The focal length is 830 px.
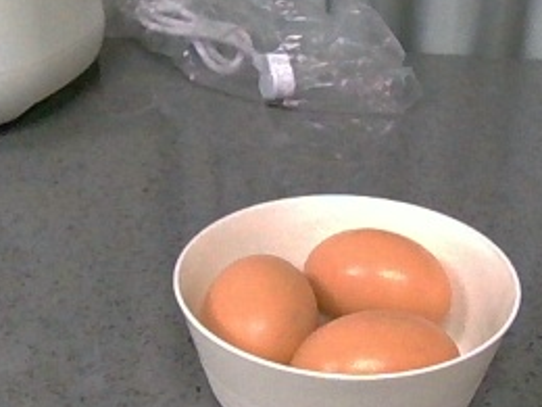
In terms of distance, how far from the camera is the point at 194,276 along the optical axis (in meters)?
0.29

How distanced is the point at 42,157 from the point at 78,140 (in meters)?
0.03

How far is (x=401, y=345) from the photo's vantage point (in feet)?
0.82

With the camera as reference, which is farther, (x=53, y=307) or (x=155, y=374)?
(x=53, y=307)

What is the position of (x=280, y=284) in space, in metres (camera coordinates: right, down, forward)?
(0.003, 0.028, 0.285)

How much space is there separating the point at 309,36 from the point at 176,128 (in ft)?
0.36

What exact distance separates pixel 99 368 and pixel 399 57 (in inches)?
13.39

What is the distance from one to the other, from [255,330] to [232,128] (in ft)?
0.92

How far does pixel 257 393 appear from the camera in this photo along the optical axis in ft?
0.82

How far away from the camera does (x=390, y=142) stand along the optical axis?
0.52m

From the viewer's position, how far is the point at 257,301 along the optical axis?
0.913ft

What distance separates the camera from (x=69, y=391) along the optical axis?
0.975 feet

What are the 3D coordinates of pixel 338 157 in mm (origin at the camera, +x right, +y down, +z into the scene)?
(40, -26, 496)

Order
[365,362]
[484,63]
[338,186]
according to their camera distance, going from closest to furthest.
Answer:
[365,362] < [338,186] < [484,63]

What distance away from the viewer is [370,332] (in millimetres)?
254

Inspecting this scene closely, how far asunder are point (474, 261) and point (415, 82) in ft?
0.95

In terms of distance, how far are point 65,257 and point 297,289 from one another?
142 mm

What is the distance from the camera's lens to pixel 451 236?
312 millimetres

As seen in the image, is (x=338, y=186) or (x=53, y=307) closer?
(x=53, y=307)

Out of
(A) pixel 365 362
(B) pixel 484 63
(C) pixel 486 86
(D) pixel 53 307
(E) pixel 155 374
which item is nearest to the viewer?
(A) pixel 365 362

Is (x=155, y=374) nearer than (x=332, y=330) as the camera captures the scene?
No

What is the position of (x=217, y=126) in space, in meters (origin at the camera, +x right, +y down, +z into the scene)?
(-0.034, -0.048, 0.538)

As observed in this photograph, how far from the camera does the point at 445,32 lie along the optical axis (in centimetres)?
69.6
